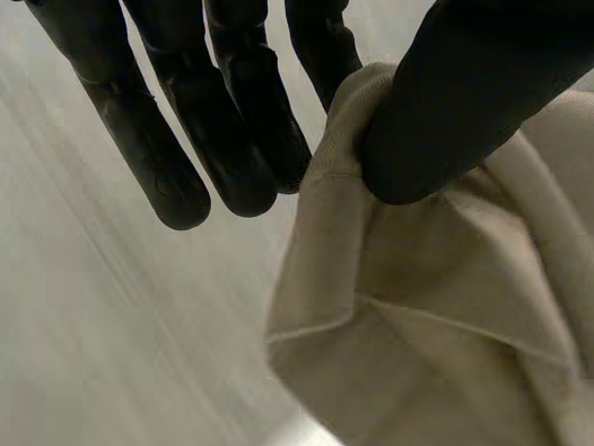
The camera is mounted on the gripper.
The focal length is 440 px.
Point (112, 339) is how far from the camera? No need to be exact. Tell me briefly.

Maybe 637 mm.

Which is nearer to the camera, would you say: point (165, 442) or point (267, 299)? Answer in a sentence.

It looks like point (165, 442) is nearer.

Hey, which is nearer the camera, point (54, 392) or point (194, 315)? Answer in a sentence.

Point (54, 392) is the nearer one.

